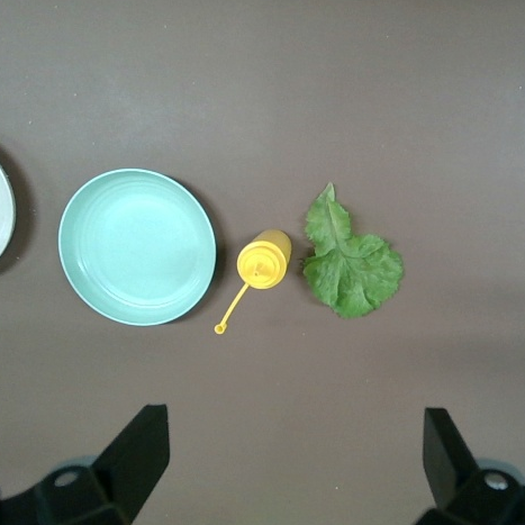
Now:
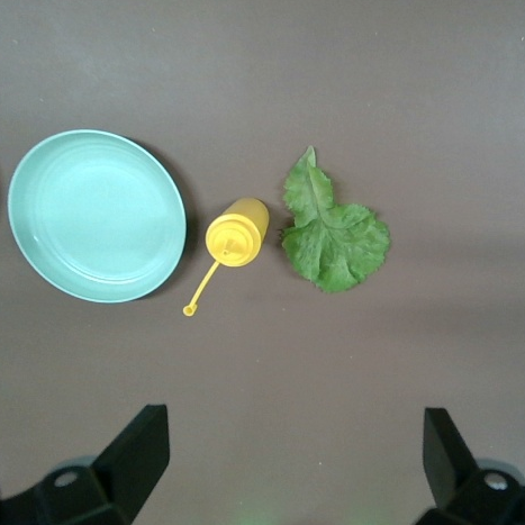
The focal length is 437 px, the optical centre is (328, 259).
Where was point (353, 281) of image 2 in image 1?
[369, 307]
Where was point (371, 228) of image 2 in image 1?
[385, 258]
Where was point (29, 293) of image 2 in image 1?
[70, 317]
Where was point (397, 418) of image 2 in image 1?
[412, 442]
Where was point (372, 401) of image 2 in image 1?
[388, 425]
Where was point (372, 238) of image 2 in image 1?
[387, 267]
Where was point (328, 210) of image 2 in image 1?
[346, 241]
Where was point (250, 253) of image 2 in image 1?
[277, 276]
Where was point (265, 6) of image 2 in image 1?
[291, 62]
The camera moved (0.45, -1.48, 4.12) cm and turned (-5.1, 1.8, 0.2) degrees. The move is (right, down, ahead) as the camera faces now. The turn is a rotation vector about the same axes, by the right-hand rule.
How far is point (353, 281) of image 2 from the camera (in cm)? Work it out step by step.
In image 1: (369, 307)
Lens distortion: small
Corrected for the turn = (369, 307) rotated by (5.1, -1.8, -0.2) degrees = (355, 268)
Shift in y = 268 - 281 = -13 px
Pixels from centre = 268 - 259 = 9 px
Depth = (focal length × move down - pixels from centre × move ahead) / shift = (437 × (-1.48) - 9 × 4.12) / (-13) = (-646.76 - 37.08) / (-13) = -683.84 / (-13) = 52.6 cm
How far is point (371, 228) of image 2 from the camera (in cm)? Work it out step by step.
In image 1: (385, 258)
Lens distortion: small
Corrected for the turn = (385, 258) rotated by (5.1, -1.8, -0.2) degrees = (371, 219)
Shift in y = 219 - 228 = -9 px, too small to triangulate
Estimated depth ≈ 51.2 cm
